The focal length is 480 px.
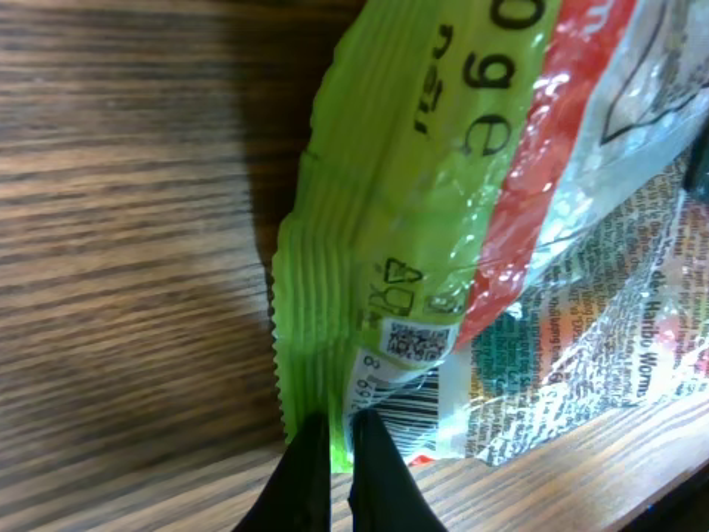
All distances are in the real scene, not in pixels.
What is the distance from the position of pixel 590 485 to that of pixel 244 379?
206 millimetres

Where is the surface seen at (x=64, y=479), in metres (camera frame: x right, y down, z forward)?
(-0.045, 0.033, 0.072)

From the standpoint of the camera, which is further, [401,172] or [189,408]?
[189,408]

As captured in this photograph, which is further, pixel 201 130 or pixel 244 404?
pixel 244 404

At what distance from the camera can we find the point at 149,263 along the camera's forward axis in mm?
64

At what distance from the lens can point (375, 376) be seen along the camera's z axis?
76 mm

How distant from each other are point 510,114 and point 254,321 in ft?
0.159

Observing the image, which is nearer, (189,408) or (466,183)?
(466,183)

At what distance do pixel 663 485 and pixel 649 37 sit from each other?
0.347 m

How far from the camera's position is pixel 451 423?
0.299ft

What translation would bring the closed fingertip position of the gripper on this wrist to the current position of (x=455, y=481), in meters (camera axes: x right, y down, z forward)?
(0.034, 0.030, 0.049)

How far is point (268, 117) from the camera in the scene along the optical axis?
0.063 m

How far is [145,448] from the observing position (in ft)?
0.254

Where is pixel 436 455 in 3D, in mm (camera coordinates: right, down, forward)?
(16, 37, 94)

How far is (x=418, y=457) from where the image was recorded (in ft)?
0.309

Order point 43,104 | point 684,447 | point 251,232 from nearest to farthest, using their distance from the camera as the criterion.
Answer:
point 43,104
point 251,232
point 684,447

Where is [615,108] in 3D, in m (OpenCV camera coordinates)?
(0.033, -0.020, 0.061)

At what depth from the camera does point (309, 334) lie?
0.077 metres

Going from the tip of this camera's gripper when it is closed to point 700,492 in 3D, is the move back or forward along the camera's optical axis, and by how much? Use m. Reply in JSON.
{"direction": "forward", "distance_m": 0.243}

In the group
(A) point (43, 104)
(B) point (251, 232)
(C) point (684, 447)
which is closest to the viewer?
(A) point (43, 104)

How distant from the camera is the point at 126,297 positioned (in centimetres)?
6.4

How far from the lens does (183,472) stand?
0.084 meters

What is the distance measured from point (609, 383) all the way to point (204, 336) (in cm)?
8.0

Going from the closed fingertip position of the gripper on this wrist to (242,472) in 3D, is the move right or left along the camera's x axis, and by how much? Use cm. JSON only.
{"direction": "left", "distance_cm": 1.8}

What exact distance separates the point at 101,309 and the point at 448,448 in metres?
0.068

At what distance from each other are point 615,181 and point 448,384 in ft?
0.143

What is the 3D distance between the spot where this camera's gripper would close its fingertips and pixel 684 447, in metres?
0.289
